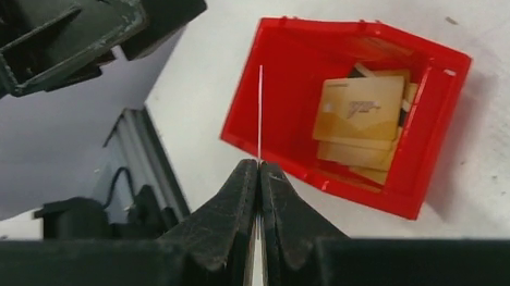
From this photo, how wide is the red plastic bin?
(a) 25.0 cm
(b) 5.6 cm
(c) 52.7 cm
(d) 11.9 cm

d

